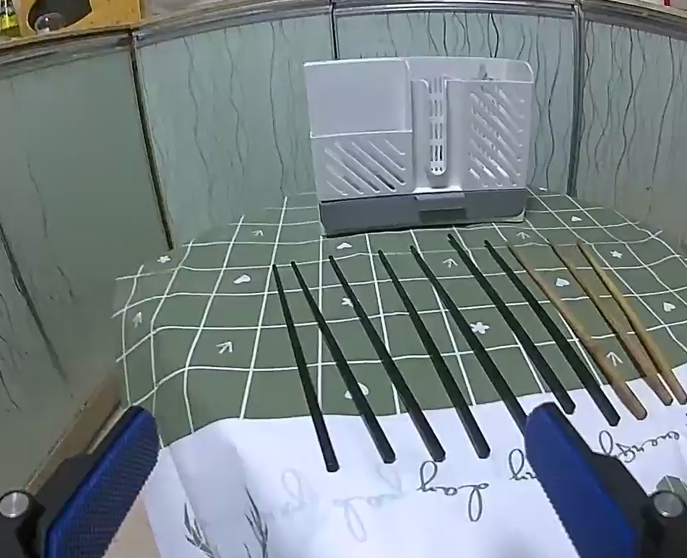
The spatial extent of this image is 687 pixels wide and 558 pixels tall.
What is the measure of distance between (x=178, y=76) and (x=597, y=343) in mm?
889

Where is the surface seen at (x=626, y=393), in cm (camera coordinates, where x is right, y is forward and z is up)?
(19.0, 24.7, -7.5)

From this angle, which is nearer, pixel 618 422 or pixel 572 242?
pixel 618 422

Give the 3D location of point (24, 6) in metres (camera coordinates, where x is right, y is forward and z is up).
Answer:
(-0.962, 0.895, 0.837)

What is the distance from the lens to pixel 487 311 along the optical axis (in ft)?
1.11

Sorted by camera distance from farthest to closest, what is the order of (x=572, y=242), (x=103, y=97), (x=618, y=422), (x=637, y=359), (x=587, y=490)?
(x=103, y=97) → (x=572, y=242) → (x=637, y=359) → (x=618, y=422) → (x=587, y=490)

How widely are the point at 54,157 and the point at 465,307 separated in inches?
28.34

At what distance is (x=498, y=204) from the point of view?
470mm

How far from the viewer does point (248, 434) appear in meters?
0.25

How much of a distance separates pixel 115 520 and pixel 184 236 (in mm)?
1014

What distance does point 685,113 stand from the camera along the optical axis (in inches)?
24.60

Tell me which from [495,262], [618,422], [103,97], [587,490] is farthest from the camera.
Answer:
[103,97]

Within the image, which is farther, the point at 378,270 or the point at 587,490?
the point at 378,270

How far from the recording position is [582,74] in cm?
65.3

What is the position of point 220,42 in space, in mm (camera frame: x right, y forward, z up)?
(-242, 768, 471)

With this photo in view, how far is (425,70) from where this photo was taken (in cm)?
46.4

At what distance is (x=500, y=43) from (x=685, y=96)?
0.39 m

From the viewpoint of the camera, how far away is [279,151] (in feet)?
2.84

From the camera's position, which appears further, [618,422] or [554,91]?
[554,91]

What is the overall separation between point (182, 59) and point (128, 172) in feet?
0.88

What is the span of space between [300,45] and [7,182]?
571mm

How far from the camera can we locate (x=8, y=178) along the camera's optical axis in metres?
0.55

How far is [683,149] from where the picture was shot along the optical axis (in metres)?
0.66
